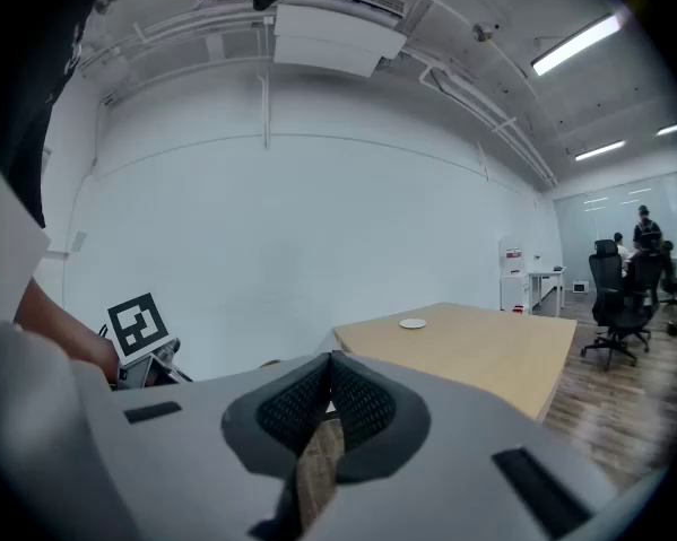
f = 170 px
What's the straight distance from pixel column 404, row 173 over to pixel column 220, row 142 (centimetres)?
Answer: 141.0 cm
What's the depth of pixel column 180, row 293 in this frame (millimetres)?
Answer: It's 809 mm away.
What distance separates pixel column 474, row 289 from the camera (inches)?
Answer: Its depth is about 56.4 in.
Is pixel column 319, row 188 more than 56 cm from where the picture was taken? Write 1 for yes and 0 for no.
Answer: 1
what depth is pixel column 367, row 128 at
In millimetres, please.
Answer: The camera is 1163 mm from pixel column 367, row 128.
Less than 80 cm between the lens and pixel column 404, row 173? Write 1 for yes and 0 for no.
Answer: 0
